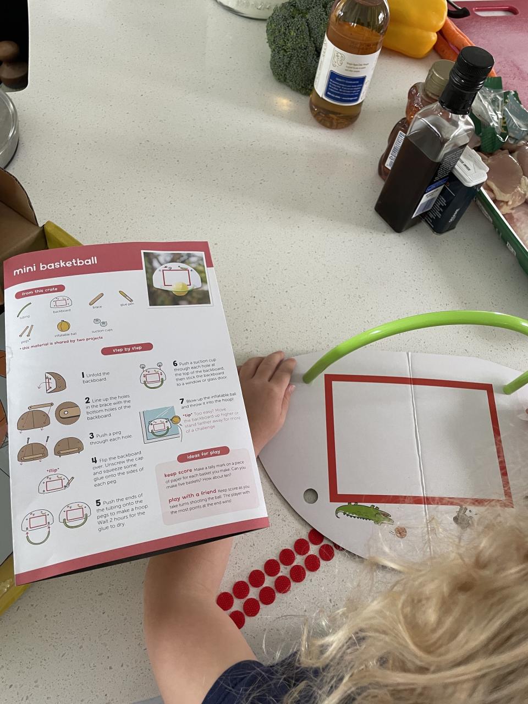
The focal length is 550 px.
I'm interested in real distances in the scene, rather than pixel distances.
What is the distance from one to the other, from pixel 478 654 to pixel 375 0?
72cm

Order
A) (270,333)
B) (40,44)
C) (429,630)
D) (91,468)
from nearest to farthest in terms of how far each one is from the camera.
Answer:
1. (429,630)
2. (91,468)
3. (270,333)
4. (40,44)

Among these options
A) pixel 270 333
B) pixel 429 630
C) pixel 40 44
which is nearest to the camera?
pixel 429 630

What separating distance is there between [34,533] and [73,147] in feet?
1.79

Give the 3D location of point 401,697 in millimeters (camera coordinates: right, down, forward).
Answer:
(91, 229, 363)

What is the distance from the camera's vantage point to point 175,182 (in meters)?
0.75

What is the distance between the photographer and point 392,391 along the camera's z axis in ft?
2.08

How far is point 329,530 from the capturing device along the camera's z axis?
54cm

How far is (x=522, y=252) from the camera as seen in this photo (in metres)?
0.72

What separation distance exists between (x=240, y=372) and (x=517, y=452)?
325 millimetres

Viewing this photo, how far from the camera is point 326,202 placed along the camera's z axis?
78 centimetres

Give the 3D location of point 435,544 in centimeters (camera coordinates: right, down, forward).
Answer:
(17, 19, 53)

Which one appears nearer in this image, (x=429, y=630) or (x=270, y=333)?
(x=429, y=630)

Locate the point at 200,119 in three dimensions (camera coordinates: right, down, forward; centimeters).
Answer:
(-9, -34, 81)

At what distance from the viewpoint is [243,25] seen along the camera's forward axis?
92 cm

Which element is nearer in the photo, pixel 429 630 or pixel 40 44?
pixel 429 630

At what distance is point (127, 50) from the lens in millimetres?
859

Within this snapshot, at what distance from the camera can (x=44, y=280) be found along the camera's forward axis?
0.50 meters

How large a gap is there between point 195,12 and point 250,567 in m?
0.88

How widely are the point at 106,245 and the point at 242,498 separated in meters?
0.27

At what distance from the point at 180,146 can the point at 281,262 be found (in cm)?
24

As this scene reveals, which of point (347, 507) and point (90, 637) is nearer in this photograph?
point (90, 637)

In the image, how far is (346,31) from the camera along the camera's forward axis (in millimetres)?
697
